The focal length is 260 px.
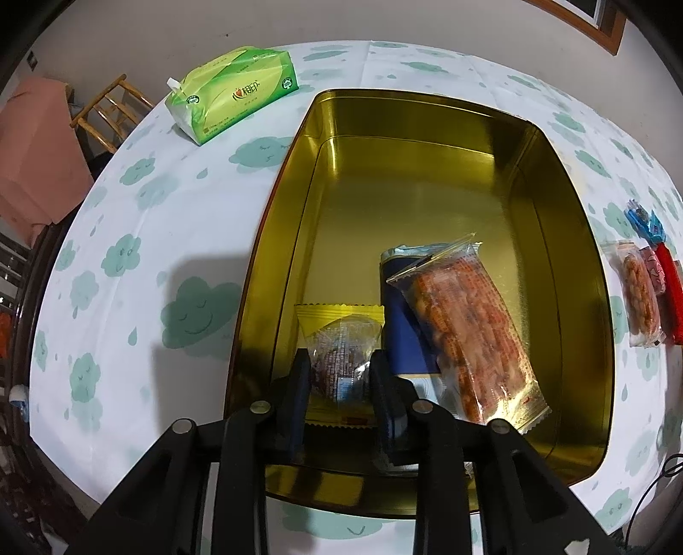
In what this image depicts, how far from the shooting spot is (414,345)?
0.114 metres

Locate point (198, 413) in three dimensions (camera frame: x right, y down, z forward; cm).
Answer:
(-8.4, 7.3, 12.7)

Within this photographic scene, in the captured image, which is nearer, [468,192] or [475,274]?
[475,274]

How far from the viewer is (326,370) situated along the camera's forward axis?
111 mm

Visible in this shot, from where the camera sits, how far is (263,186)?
7.17 inches

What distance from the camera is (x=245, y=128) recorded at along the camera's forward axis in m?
0.217

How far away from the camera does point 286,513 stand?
0.104 meters

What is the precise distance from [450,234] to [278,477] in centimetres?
16.3

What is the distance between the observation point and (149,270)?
16.6cm

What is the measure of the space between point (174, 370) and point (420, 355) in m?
0.145

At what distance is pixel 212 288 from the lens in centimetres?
15.5

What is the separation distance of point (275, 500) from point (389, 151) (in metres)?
0.246

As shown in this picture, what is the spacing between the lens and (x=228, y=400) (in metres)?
0.083

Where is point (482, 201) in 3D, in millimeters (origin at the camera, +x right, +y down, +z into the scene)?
(102, -64, 163)

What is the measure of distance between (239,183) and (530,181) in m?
0.234

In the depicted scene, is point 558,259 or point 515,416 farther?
point 558,259

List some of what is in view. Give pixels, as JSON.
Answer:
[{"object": "gold tin", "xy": [568, 239]}, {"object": "clear-wrapped snack", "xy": [342, 342]}]

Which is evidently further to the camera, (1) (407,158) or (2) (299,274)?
(1) (407,158)
